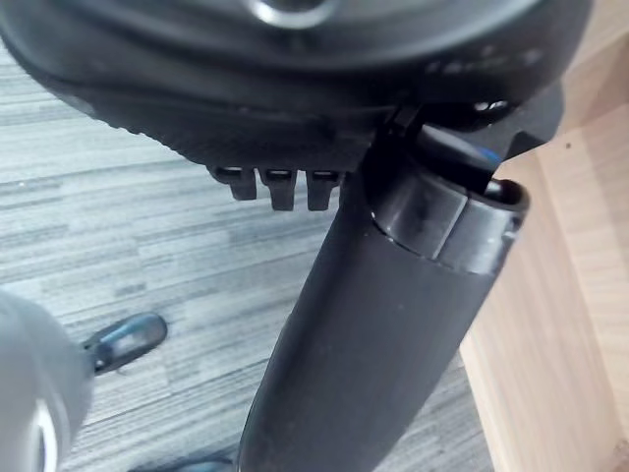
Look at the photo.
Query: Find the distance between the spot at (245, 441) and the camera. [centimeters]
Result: Roughly 8.1 cm
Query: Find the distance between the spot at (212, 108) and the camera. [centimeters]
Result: Roughly 5.0 cm
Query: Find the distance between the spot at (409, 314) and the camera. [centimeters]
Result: Roughly 5.3 cm
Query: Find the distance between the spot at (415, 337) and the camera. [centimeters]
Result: Roughly 5.5 cm
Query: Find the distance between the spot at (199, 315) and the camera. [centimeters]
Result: Roughly 55.8 cm
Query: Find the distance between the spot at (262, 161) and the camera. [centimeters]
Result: Roughly 9.0 cm
